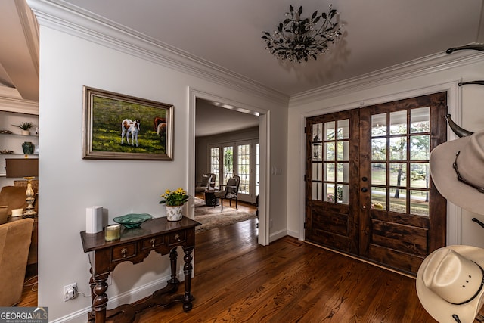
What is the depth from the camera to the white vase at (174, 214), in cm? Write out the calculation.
Opposite edges: (166, 211), (182, 211)
Physical span across the line of sight: about 16.0 cm
Apparent span = 182 - 166 = 16 px
Focal length: about 190 px
Depth = focal length * physical span / apparent span = 190 * 16.0 / 16 = 190.0 cm
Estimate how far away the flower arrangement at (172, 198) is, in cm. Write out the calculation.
Opposite edges: (159, 202), (189, 197)
Physical span across the line of sight: about 29.5 cm
Apparent span = sqrt((189 - 159)^2 + (202 - 197)^2) = 30 px
Depth = focal length * physical span / apparent span = 190 * 29.5 / 30 = 186.8 cm
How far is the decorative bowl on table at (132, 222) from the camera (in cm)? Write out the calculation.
Opposite edges: (115, 222), (152, 216)
Physical span across the line of sight: about 31.9 cm
Apparent span = sqrt((152 - 115)^2 + (222 - 216)^2) = 37 px
Depth = focal length * physical span / apparent span = 190 * 31.9 / 37 = 163.8 cm
